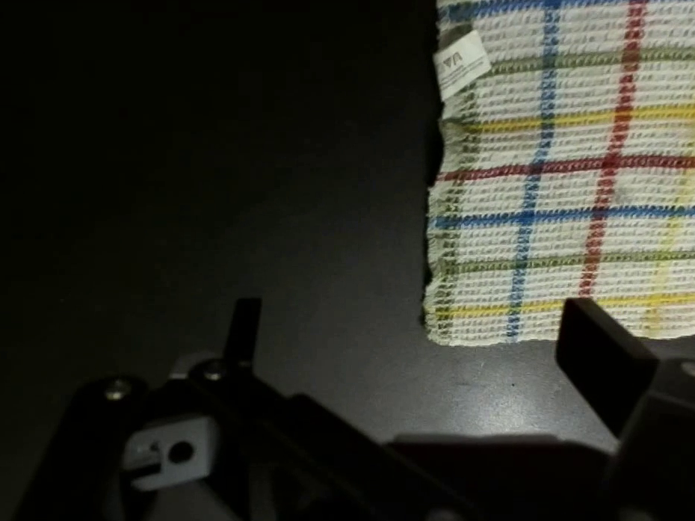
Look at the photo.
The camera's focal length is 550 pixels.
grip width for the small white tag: 1.0 in.
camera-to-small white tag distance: 10.6 in.
